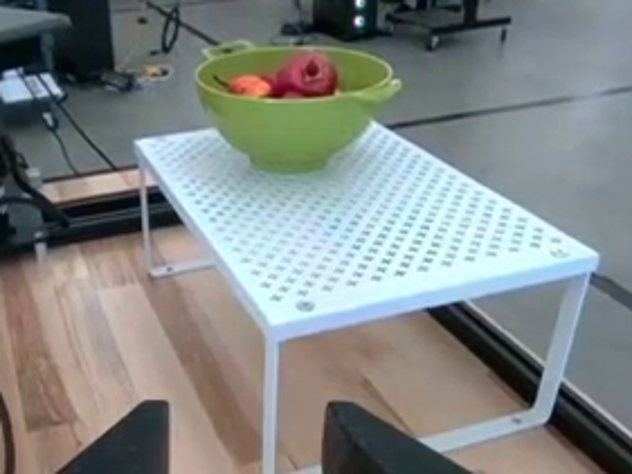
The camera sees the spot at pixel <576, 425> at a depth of 2 feet.
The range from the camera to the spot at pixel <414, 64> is 16 feet.
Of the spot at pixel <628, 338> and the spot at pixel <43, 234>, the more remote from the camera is the spot at pixel <628, 338>.
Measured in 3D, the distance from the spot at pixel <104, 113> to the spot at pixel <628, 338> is 8 feet.
